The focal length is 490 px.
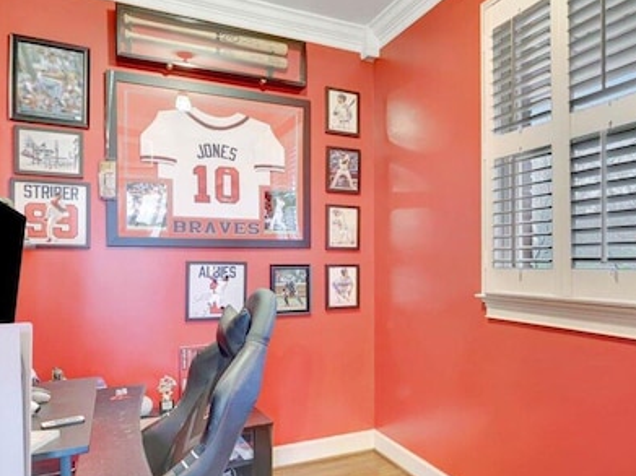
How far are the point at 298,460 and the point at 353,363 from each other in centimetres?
65

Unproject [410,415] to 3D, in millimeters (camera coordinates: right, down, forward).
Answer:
(540, 1012, 2769)

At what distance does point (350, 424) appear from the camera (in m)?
3.12

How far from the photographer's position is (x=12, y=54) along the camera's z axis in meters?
2.52

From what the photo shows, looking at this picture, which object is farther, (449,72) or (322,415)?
(322,415)

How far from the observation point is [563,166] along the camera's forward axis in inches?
67.3

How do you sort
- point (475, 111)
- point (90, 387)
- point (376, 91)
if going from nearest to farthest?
1. point (90, 387)
2. point (475, 111)
3. point (376, 91)

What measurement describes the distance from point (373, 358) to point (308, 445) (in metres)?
0.66

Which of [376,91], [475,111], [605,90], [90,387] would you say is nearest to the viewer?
[605,90]

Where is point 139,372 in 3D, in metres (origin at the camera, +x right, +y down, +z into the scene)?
(-0.92, 0.71, 2.71)

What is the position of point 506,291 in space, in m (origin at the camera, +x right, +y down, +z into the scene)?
(0.80, 0.23, 2.00)

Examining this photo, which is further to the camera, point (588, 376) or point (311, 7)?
point (311, 7)

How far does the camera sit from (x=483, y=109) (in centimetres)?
214

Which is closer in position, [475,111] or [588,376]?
[588,376]

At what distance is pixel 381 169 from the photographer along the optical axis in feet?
10.2

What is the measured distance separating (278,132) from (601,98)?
72.5 inches

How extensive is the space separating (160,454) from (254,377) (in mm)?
731

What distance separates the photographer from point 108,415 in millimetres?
1728

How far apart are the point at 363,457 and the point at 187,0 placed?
284 centimetres

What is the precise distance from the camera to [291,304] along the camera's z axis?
3.00m

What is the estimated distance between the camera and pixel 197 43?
109 inches

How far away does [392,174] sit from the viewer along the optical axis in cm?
297

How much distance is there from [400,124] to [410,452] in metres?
1.90
